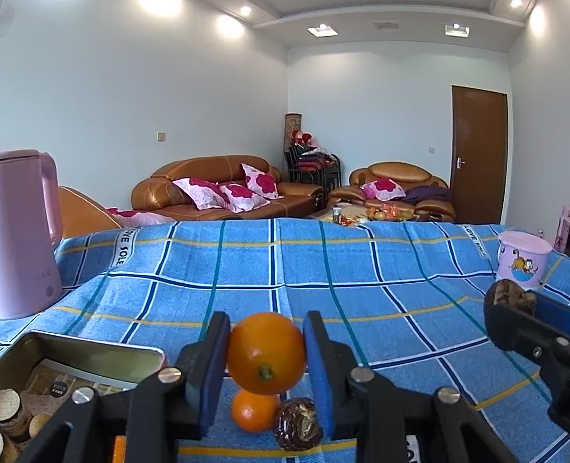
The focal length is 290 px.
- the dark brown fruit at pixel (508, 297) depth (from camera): 0.12m
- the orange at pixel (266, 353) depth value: 0.10m
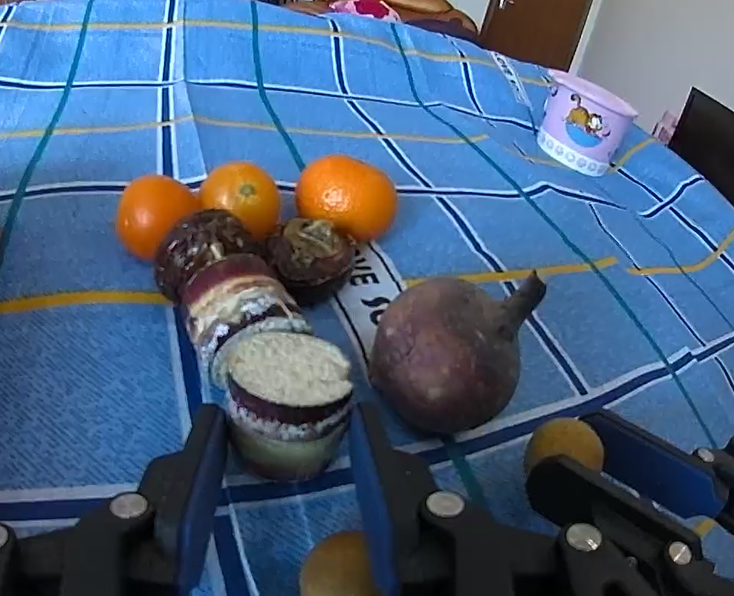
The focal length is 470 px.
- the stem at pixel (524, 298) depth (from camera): 0.14m
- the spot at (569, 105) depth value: 0.40m
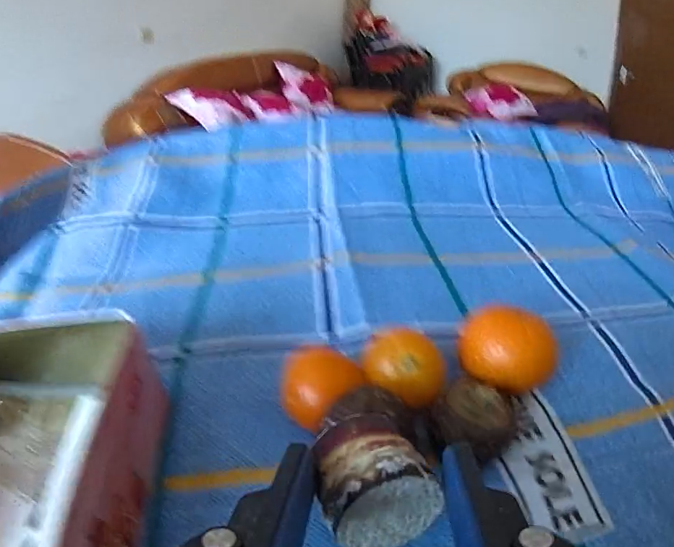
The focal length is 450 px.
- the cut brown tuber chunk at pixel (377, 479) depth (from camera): 0.10m
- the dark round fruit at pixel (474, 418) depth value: 0.15m
